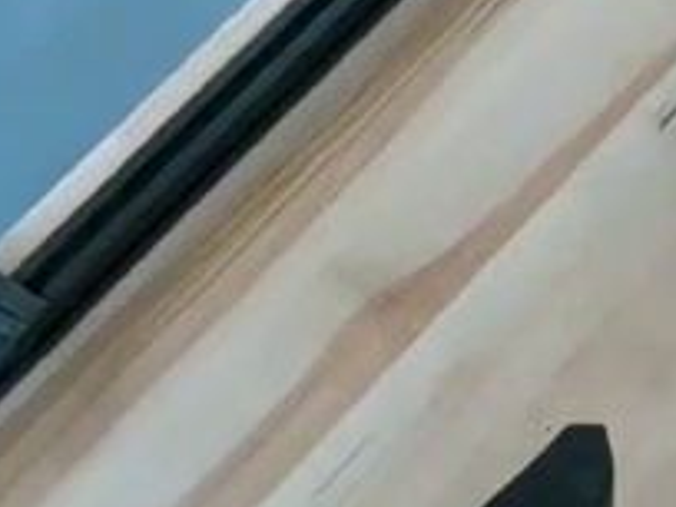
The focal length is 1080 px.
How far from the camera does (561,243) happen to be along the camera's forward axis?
14.36 inches

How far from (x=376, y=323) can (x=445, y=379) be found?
3.2 centimetres

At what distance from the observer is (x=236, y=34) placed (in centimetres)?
41.9

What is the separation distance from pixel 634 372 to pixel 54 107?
4.137ft

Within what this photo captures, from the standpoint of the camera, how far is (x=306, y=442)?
0.369 metres

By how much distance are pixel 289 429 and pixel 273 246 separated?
0.065 m

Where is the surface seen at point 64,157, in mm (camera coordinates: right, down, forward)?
(-327, -118, 1476)

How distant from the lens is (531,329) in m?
0.358

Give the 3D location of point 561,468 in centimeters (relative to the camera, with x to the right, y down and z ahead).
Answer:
(1.9, 1.8, 9.0)

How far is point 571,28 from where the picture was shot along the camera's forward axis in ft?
1.276

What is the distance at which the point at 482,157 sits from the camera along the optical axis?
0.383 m

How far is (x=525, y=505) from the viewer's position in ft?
0.271

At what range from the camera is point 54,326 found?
1.328 feet

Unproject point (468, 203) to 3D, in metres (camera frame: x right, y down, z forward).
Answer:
(0.047, -0.017, 0.379)

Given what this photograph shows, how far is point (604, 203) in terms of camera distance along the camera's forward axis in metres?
0.365

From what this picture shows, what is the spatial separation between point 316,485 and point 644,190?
149 mm

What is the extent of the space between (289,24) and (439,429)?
155 mm
